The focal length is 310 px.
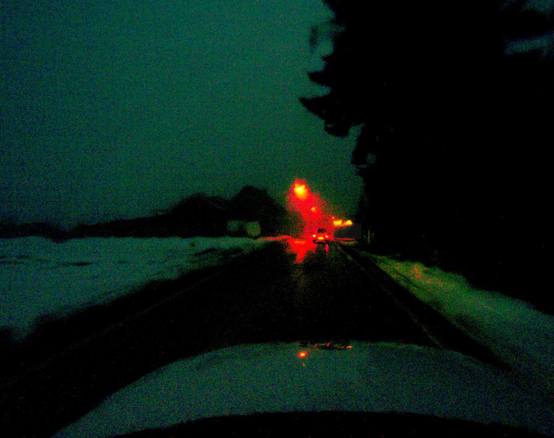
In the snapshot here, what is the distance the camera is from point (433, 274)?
7.50 metres

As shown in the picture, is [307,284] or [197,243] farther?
[197,243]

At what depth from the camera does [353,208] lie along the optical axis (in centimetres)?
3117

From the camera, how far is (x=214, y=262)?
12579mm

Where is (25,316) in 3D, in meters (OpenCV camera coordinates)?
(-4.54, 1.78, 6.54)

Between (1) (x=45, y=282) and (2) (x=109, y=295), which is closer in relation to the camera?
(2) (x=109, y=295)

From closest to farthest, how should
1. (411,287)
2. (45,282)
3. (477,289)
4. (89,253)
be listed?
(477,289) → (411,287) → (45,282) → (89,253)

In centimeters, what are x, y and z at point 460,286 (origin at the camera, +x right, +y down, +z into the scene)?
(394, 142, 615)

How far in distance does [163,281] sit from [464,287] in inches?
280

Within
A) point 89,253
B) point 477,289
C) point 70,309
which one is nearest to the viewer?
point 477,289

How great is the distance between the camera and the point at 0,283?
9.53m

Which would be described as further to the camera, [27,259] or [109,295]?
[27,259]

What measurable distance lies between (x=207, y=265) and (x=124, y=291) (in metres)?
4.56

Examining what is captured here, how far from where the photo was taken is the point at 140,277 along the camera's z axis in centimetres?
1022

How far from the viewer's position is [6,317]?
650 cm

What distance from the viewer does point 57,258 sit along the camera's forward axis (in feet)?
57.4

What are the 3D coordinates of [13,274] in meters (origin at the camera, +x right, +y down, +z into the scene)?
(-8.79, 1.87, 12.11)

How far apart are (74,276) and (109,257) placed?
276 inches

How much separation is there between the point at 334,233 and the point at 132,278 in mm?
23841

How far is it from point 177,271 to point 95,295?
80.8 inches

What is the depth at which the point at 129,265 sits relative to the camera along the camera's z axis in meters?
12.9

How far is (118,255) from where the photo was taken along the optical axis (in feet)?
58.9

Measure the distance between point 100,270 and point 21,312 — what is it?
210 inches
